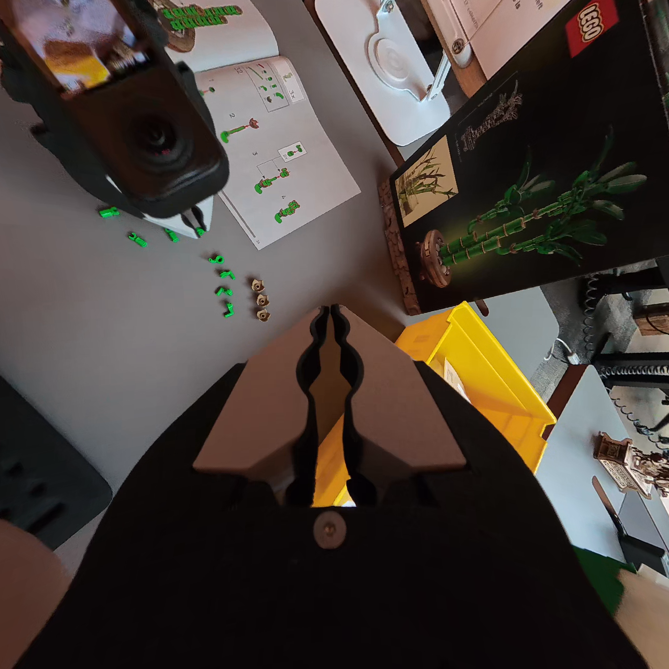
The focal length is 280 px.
From the camera, how far is the spot at pixel (561, 445)? Answer in cm. Digits only. -> 50.2
What's the spatial distance between the spot at pixel (103, 233) and the spot at pixel (261, 173)? Answer in cm. Digits only. -> 17.4
Is the camera more than 50 centimetres away from the spot at pixel (261, 173)? -> no
